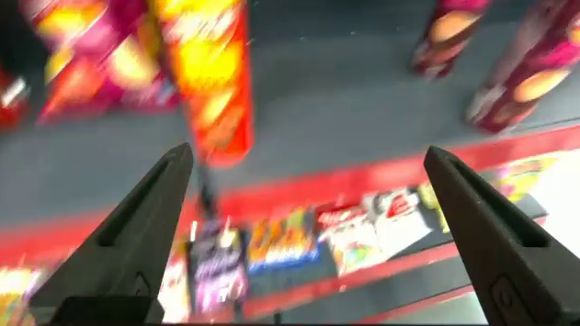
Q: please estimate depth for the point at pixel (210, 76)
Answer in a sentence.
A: The estimated depth of the point at pixel (210, 76) from the camera is 0.268 metres.
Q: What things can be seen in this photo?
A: Dark shelves with red edges, colorful snack packets, tall red and orange packages, and two dark gripper fingers.
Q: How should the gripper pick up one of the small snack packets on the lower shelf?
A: Pinch it gently by an edge so the packet isn't crushed or torn.
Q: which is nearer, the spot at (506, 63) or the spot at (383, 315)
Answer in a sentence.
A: Comparing the spot at (506, 63) and the spot at (383, 315), the smaller distance from the camera belongs to the spot at (506, 63).
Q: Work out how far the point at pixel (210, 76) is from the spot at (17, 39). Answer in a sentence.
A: The distance separating the point at pixel (210, 76) and the spot at (17, 39) is roughly 0.360 metres.
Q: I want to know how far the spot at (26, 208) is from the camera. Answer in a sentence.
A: In this image, the depth of the spot at (26, 208) is roughly 0.297 metres.
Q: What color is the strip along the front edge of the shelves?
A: Plain red
